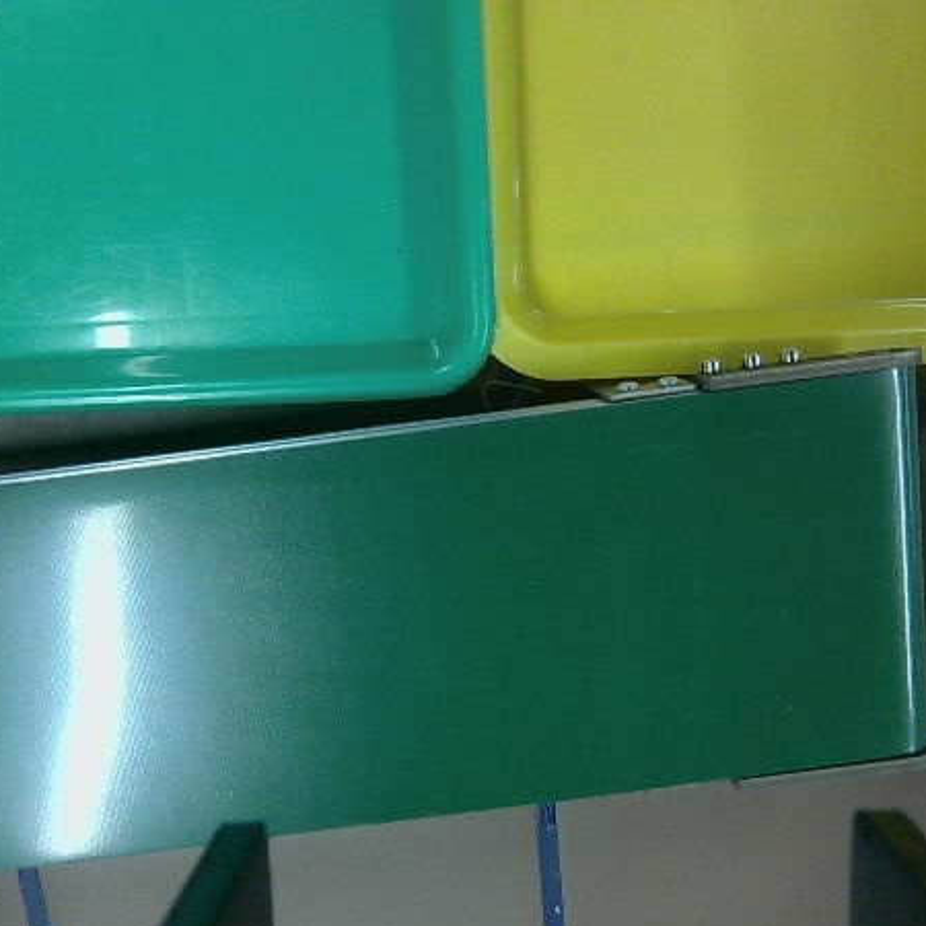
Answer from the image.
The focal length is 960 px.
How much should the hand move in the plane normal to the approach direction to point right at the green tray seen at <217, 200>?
left by 0.120m, then up by 0.150m
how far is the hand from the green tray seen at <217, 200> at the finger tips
0.308m
